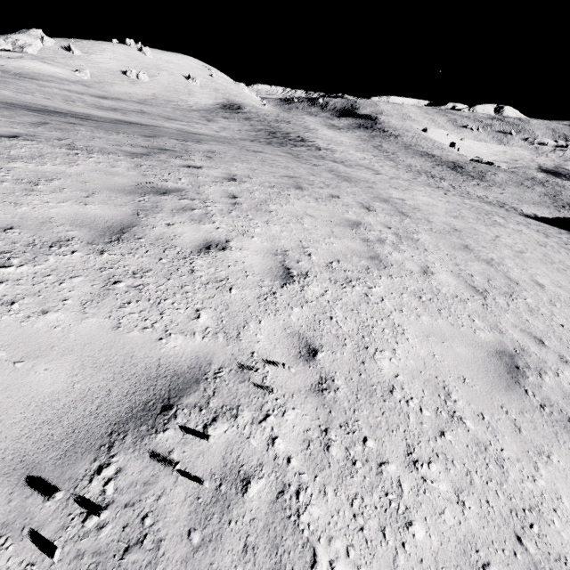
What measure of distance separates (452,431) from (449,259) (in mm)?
5466

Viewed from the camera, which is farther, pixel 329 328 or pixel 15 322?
pixel 329 328

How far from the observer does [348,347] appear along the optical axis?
9.91 feet

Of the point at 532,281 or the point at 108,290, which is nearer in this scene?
the point at 108,290

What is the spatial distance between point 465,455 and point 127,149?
848 centimetres

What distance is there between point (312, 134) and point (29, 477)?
77.8 m

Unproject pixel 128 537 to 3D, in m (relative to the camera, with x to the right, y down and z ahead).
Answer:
(-0.76, 1.23, 1.39)

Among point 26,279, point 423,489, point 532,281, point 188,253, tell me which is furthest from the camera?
point 532,281

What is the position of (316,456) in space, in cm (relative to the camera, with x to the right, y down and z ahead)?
(22, 119, 198)

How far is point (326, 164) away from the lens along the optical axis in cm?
1873

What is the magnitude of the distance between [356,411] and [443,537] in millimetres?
884

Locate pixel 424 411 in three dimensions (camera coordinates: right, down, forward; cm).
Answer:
(127, 116, 260)

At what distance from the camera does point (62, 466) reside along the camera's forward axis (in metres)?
1.54

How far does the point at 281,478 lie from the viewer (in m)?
1.80

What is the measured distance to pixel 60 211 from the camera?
358 cm

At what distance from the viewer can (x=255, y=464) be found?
1.82m

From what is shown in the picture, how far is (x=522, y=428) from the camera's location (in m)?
2.78

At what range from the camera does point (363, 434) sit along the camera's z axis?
223 cm

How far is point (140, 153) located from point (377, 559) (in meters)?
8.09

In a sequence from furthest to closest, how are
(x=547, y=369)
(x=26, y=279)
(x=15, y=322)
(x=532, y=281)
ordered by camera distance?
1. (x=532, y=281)
2. (x=547, y=369)
3. (x=26, y=279)
4. (x=15, y=322)

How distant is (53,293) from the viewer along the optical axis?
247 centimetres

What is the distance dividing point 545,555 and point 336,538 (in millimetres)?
1482
